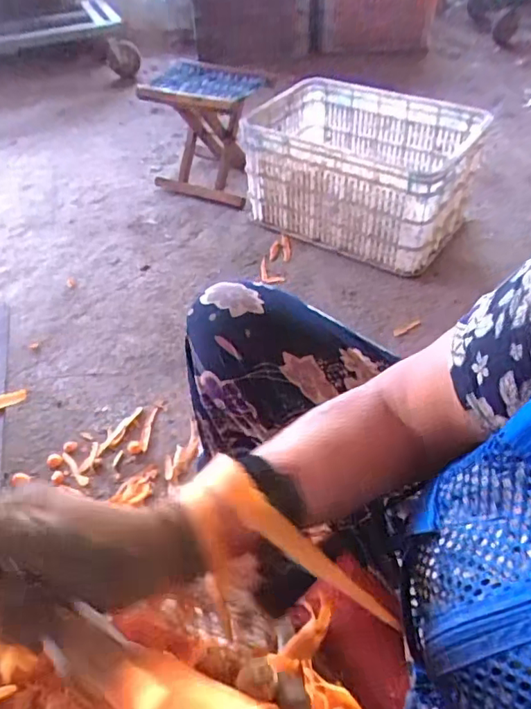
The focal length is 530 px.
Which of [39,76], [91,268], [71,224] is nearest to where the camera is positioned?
[91,268]

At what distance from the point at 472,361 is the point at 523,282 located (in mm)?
56

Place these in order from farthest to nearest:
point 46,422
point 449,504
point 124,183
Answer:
point 124,183 → point 46,422 → point 449,504

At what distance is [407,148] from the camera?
4.267ft

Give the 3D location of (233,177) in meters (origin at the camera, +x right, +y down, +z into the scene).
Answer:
(-0.090, -0.503, 1.501)

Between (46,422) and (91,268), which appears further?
(91,268)

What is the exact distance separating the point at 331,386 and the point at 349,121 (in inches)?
42.62

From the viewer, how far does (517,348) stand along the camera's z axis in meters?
0.299

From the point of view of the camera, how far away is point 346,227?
1.226 m

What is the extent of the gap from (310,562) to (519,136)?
162.4cm

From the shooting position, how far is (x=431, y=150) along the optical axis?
1.274 m

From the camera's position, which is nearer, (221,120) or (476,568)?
(476,568)

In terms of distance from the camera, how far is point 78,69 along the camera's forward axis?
204.0 cm

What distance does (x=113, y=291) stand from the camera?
1235 millimetres

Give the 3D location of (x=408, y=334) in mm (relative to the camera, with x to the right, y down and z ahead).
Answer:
(294, -42, 1087)

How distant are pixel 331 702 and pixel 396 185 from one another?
903mm

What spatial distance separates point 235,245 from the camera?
4.340ft

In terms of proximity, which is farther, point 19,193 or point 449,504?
point 19,193

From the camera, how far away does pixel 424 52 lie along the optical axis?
6.404ft

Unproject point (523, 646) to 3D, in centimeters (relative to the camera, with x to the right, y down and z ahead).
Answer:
(12.5, 14.2, 25.7)

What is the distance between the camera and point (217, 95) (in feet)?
4.162

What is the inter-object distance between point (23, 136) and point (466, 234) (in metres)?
1.370

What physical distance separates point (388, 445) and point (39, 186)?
1.429 metres
